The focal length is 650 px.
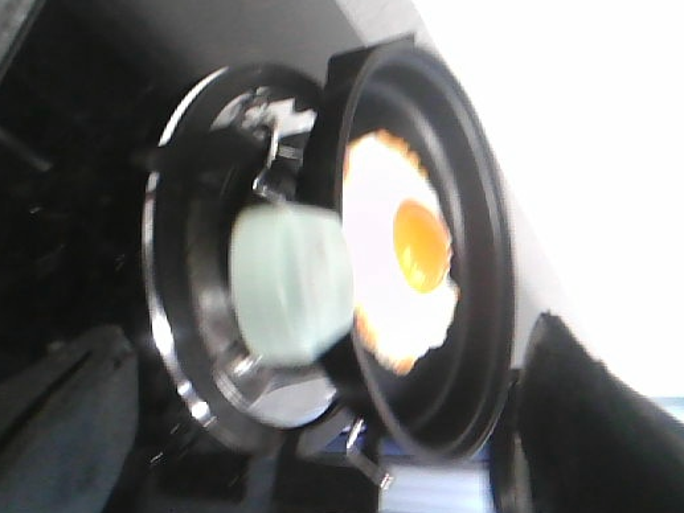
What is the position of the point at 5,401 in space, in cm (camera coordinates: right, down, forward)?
(-4.0, 1.7, 7.9)

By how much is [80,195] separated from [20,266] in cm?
3.2

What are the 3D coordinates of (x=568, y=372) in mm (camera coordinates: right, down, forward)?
(32, 16, 93)

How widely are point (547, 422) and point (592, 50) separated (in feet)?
1.60

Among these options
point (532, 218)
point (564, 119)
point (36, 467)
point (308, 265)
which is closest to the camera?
point (36, 467)

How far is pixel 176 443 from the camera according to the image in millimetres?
244

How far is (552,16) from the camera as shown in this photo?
491 mm

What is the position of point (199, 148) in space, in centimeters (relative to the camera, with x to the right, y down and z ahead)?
(-4.6, -3.5, 20.8)

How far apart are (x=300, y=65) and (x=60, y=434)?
0.962 feet

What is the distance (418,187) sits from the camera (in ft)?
0.93

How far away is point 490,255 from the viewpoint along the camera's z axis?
0.33 meters

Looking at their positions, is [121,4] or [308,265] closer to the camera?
[308,265]

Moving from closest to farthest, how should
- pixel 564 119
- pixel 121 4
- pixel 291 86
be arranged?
pixel 121 4 → pixel 291 86 → pixel 564 119

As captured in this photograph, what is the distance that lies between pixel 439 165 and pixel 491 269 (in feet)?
0.19

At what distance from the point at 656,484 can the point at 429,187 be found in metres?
0.25

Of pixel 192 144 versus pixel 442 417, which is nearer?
pixel 192 144

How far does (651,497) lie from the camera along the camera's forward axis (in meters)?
0.07

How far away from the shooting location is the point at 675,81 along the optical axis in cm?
52.6

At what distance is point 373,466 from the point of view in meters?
0.25

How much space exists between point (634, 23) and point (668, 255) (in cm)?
36.2

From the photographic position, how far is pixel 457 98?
0.989ft

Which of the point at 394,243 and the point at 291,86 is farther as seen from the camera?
the point at 291,86

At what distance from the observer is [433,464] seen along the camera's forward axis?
23.6cm
